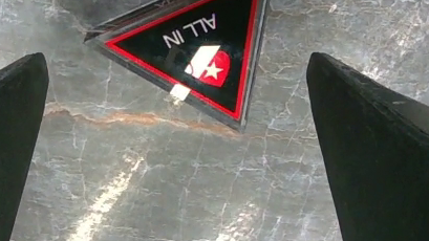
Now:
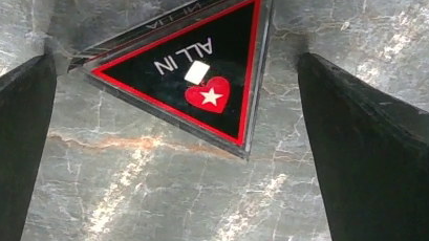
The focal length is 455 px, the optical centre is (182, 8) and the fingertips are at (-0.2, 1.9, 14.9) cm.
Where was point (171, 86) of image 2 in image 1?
[176, 60]
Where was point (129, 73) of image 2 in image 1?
[139, 46]
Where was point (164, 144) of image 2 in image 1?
[165, 120]
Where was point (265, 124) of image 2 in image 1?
[259, 101]
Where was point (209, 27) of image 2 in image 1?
[213, 4]
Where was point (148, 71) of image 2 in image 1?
[156, 45]
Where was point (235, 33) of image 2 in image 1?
[237, 9]
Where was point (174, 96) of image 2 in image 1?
[179, 70]
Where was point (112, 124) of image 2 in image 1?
[119, 99]
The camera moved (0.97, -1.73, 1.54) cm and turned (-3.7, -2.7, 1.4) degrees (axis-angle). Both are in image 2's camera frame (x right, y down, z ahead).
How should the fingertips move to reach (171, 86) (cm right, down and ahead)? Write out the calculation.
Match in image 1: (176, 60)
Lens distortion: small
Corrected for the turn = (176, 60) rotated by (3.7, 2.7, -1.4) degrees = (198, 30)
Disparity in y = 30 - 86 = -56 px
Pixels from centre = 30 - 8 = 22 px
Depth = (focal length * move down - pixels from centre * move ahead) / disparity = (455 * (-1.73) - 22 * 1.54) / (-56) = (-787.15 - 33.88) / (-56) = -821.03 / (-56) = 14.7 cm
Right of the camera = (x - centre x) * depth / focal length = (171 - 182) * 14.7 / 455 = -0.4 cm
Down from the camera = (y - centre y) * depth / focal length = (86 - 8) * 14.7 / 455 = 2.5 cm
Offset = (right, down, depth) - fingertips = (-0.4, 2.5, 14.7) - (-0.2, 1.9, 14.9) = (-0.2, 0.6, -0.2) cm
If I closed now, would that point be between the fingertips? yes
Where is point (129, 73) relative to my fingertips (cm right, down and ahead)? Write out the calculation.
Match in image 1: (139, 46)
Lens distortion: small
Corrected for the turn = (139, 46) rotated by (3.7, 2.7, -1.4) degrees = (161, 17)
Disparity in y = 17 - 73 = -56 px
Pixels from centre = 17 - 8 = 9 px
Depth = (focal length * move down - pixels from centre * move ahead) / disparity = (455 * (-1.73) - 9 * 1.54) / (-56) = (-787.15 - 13.86) / (-56) = -801.01 / (-56) = 14.3 cm
Right of the camera = (x - centre x) * depth / focal length = (129 - 182) * 14.3 / 455 = -1.7 cm
Down from the camera = (y - centre y) * depth / focal length = (73 - 8) * 14.3 / 455 = 2.0 cm
Offset = (right, down, depth) - fingertips = (-1.7, 2.0, 14.3) - (-0.2, 1.9, 14.9) = (-1.5, 0.1, -0.6) cm
If I closed now, would that point be between the fingertips? yes
